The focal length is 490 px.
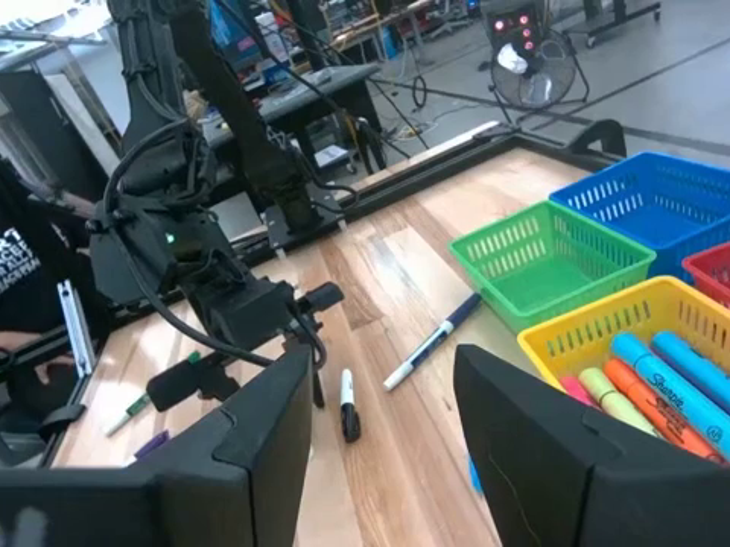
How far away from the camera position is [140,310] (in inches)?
30.49

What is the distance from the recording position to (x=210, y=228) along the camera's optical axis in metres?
0.409

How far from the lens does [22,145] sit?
344.2 centimetres

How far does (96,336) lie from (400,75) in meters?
4.401

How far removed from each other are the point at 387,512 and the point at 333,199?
555 mm

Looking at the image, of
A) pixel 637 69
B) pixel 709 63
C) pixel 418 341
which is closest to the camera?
pixel 418 341

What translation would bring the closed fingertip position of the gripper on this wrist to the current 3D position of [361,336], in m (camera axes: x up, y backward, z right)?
(-0.047, -0.406, -0.009)

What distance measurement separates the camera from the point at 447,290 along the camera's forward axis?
0.531 m

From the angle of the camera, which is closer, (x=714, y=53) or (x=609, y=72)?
(x=714, y=53)

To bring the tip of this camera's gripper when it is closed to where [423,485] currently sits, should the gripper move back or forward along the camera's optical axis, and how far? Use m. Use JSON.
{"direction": "forward", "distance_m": 0.232}

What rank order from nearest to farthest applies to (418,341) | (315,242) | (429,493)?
(429,493), (418,341), (315,242)

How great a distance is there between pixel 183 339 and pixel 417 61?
4573mm

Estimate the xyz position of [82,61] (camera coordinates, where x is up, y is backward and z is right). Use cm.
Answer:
(176.2, -394.1, -234.2)

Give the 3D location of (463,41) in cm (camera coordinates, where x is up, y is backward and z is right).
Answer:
(209.7, -451.4, 88.0)

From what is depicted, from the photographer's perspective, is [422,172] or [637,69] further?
[637,69]

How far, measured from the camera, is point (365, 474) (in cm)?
36.5

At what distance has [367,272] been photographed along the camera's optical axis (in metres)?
0.632

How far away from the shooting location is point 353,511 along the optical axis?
0.342m

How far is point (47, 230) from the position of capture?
0.684m

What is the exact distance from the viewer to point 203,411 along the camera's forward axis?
0.503m

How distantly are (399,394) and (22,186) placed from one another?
60.0cm

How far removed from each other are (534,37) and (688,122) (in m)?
1.352

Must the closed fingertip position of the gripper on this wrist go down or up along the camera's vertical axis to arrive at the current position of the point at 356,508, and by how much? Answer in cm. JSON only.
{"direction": "down", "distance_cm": 14.6}

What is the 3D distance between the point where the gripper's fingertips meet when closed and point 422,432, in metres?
0.294

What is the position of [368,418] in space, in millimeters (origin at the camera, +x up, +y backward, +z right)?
(-121, -412, 3)

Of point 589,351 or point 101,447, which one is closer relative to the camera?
point 589,351

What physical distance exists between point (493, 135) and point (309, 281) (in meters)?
0.405
